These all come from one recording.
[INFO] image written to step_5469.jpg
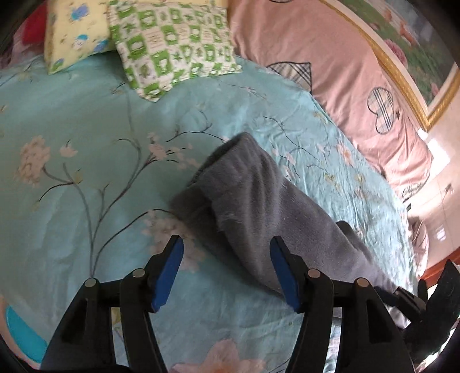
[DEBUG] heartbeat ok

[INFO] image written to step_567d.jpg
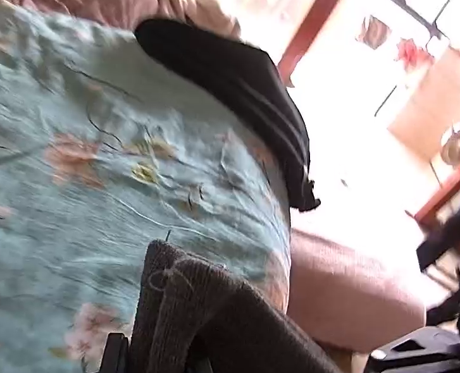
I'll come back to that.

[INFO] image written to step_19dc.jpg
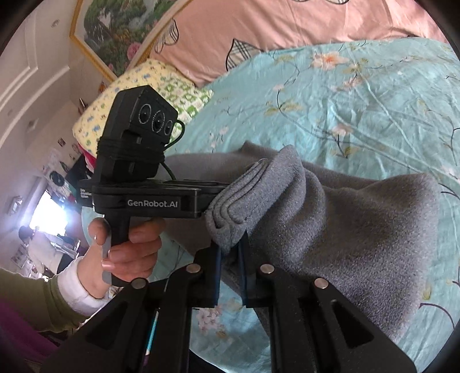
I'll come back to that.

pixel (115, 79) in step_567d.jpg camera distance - 436 mm.
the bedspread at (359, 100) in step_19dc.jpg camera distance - 193 mm.
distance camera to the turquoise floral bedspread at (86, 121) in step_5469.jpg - 171 mm.
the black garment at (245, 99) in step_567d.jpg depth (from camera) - 487 mm.
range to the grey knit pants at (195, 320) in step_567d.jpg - 102 mm.
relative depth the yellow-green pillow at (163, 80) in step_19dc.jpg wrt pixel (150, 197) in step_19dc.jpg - 523 mm.
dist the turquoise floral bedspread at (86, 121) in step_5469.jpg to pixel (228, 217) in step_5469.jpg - 226 mm.
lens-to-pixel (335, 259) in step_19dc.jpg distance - 98 mm.
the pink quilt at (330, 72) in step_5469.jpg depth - 404 mm.
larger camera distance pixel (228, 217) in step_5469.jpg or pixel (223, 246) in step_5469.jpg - Pixel (223, 246) in step_5469.jpg.
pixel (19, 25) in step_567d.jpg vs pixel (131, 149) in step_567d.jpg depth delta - 63 mm.
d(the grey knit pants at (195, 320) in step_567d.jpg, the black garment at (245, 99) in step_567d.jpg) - 413 mm.
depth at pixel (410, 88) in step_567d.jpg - 3451 mm.
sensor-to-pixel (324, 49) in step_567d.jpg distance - 3282 mm.
